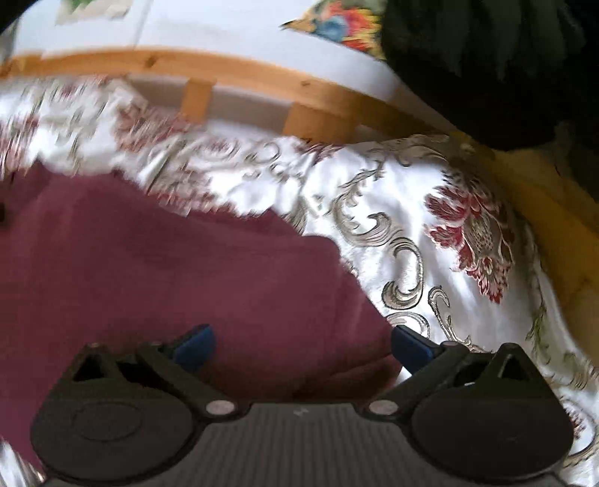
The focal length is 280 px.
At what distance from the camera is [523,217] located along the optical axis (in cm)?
31.8

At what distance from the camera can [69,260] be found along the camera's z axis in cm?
17.1

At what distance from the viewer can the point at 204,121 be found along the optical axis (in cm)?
42.8

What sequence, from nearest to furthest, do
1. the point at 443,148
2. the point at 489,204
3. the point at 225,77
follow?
the point at 489,204 < the point at 443,148 < the point at 225,77

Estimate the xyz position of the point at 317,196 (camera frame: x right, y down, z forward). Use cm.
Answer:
(1.7, -7.2, 30.6)

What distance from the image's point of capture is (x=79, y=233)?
190 millimetres

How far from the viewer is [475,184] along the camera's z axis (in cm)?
30.0

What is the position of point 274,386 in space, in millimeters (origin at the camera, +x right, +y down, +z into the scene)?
(-17, 78, 160)

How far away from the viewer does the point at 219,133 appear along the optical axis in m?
0.441

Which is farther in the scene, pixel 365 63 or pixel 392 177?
pixel 365 63

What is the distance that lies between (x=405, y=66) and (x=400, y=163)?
13.8 cm

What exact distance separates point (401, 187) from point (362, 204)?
0.174ft

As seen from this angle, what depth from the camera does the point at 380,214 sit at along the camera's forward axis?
0.947 feet

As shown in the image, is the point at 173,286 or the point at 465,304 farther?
the point at 465,304

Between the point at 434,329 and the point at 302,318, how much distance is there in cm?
10.9

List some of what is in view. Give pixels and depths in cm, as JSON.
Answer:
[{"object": "maroon garment", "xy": [180, 270], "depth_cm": 20.5}]

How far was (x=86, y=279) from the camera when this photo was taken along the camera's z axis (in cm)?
16.9

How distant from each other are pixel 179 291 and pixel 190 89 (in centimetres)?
38.5
